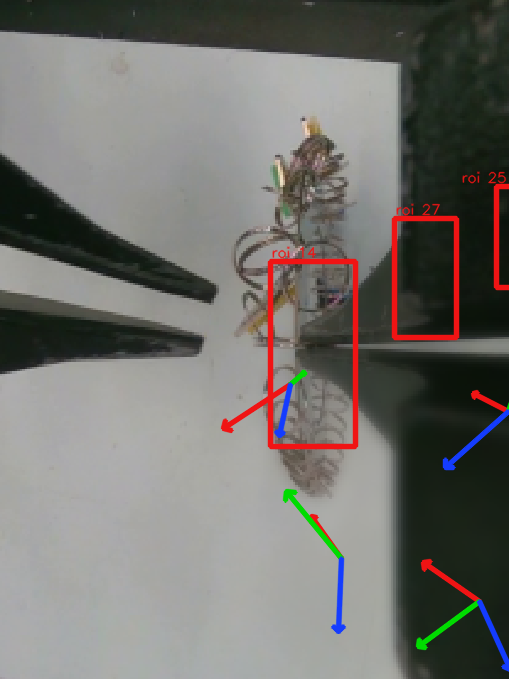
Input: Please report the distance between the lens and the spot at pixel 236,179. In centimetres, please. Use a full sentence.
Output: Along the camera's viewing axis, the spot at pixel 236,179 is 34.4 cm out.
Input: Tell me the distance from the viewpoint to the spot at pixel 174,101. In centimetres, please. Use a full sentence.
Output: The spot at pixel 174,101 has a depth from the camera of 33.6 cm.
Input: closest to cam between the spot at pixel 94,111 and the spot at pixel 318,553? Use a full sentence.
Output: Between the spot at pixel 94,111 and the spot at pixel 318,553, the one closer to the camera is the spot at pixel 94,111.
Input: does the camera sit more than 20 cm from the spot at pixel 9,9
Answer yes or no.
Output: Yes
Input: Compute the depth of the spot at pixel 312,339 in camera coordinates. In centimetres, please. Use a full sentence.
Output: From the viewpoint of this photo, the spot at pixel 312,339 is 13.5 cm away.
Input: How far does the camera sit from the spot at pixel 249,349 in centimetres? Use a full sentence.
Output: The z-distance from the camera to the spot at pixel 249,349 is 38.5 cm.
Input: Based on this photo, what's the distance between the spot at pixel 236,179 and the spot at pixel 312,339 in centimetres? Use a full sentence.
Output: The distance separating the spot at pixel 236,179 and the spot at pixel 312,339 is roughly 23.9 cm.
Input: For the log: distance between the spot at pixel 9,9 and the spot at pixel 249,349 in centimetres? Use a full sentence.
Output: The spot at pixel 9,9 and the spot at pixel 249,349 are 30.0 cm apart.
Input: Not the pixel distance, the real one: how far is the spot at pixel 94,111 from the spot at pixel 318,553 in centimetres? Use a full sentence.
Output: Measured point to point, the spot at pixel 94,111 and the spot at pixel 318,553 are 40.5 cm apart.
